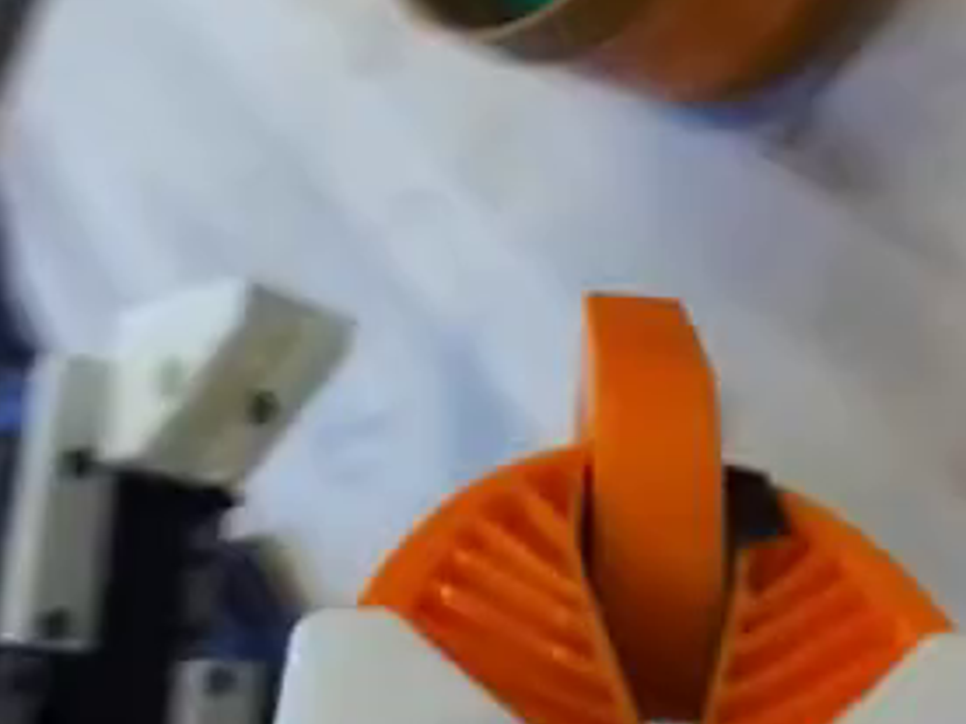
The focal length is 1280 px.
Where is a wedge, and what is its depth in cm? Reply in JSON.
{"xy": [645, 505], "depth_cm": 17.9}
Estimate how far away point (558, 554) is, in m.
0.173
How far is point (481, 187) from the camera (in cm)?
50.8
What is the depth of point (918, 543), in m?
0.360
